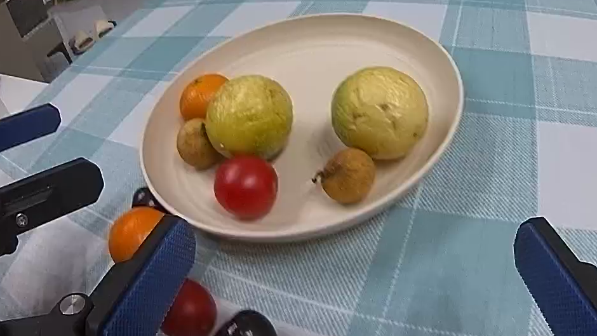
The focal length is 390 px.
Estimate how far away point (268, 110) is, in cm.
20.4
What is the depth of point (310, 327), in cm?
15.4
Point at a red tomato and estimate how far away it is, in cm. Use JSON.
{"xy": [246, 180], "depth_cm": 18.7}
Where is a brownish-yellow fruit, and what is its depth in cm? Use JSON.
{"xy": [348, 174], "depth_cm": 18.8}
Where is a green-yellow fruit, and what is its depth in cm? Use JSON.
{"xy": [380, 108], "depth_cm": 18.9}
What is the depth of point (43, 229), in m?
0.208
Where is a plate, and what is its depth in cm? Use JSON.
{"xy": [310, 54], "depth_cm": 31.0}
